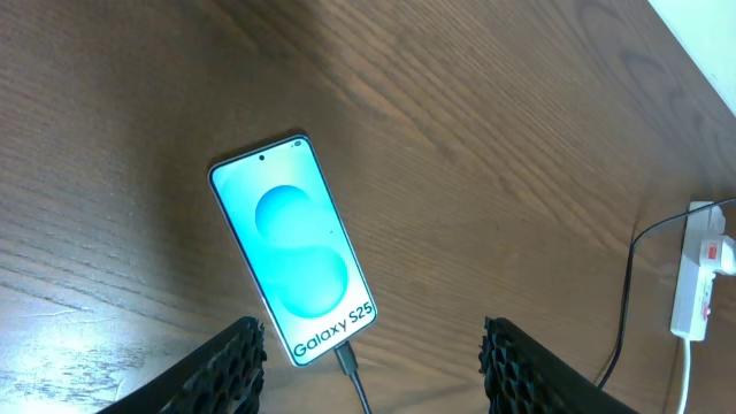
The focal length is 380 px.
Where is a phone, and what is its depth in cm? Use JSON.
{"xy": [269, 185], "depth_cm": 23.8}
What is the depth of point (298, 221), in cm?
24.7
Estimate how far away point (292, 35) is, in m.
0.255
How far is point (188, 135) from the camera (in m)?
0.223
